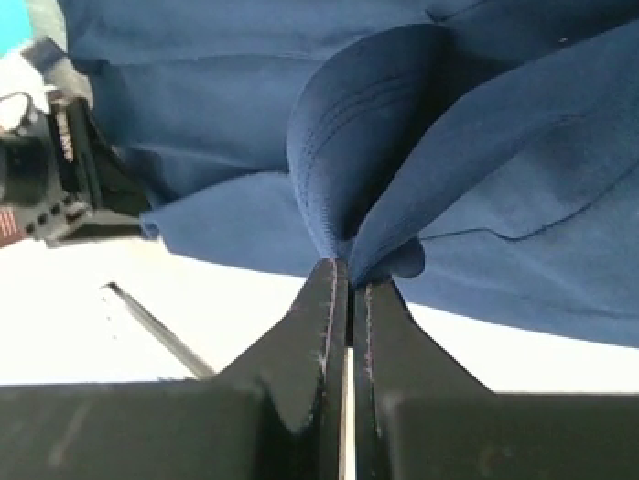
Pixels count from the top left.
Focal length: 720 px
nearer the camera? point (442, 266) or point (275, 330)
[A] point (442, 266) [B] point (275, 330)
B
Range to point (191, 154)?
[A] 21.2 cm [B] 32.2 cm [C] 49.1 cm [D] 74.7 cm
C
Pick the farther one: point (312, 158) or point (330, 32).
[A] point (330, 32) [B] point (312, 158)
A
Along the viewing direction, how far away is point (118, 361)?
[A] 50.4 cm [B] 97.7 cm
B
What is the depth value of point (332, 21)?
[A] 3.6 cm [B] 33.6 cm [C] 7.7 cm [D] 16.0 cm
B
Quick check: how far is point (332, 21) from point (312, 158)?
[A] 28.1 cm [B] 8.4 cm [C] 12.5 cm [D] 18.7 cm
D
